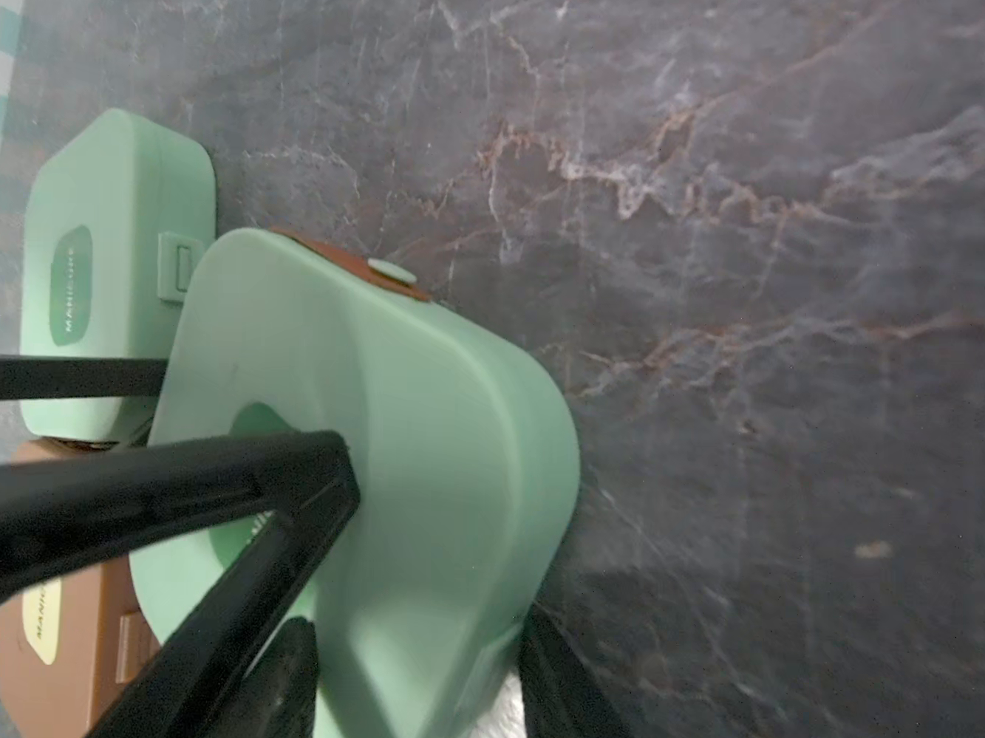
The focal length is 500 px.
Suppose the picture is shown in a mirror. Does the mint-green plastic case at (117,237) then appear on the right? Answer: Yes.
If you kept only the pixel columns with index above width / 2, would the part of the mint-green plastic case at (117,237) still be visible? Answer: No.
Does the right side of the frame lie nearer to the brown case at (58,696) than the left side does? Answer: No.
